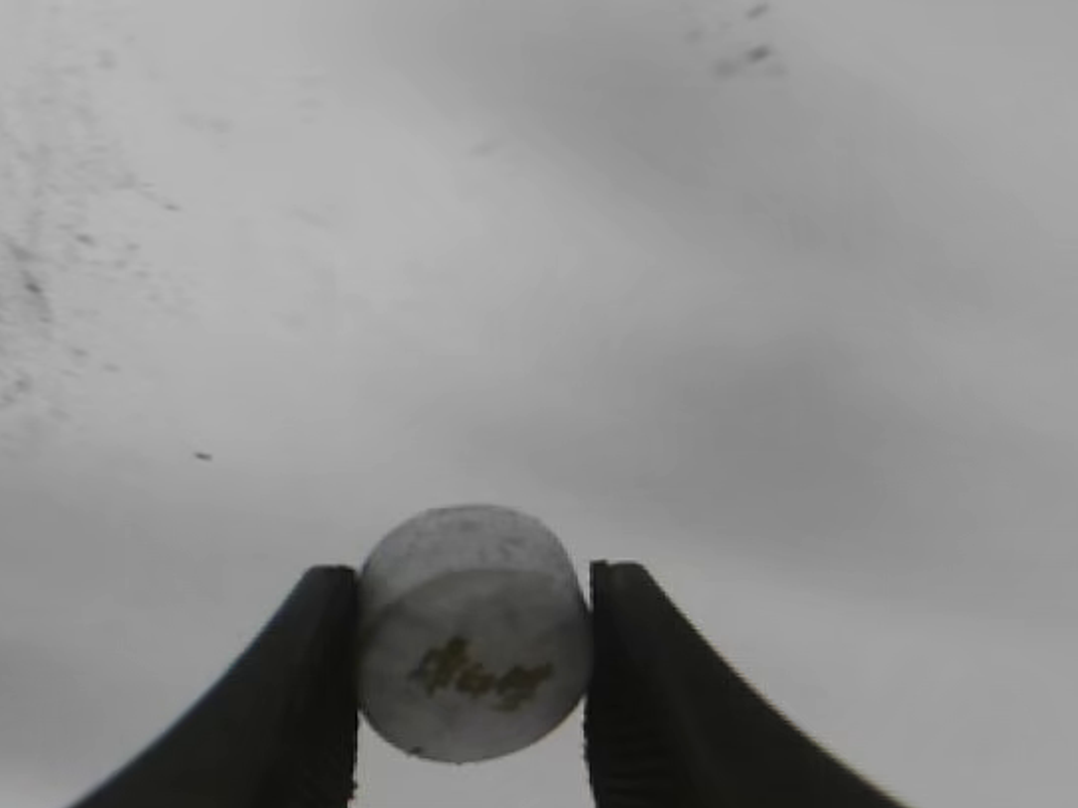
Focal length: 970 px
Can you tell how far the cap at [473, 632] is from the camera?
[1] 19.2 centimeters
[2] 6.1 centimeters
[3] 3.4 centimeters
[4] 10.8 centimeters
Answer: [4] 10.8 centimeters
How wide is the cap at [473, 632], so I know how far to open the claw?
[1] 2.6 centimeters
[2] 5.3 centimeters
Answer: [1] 2.6 centimeters
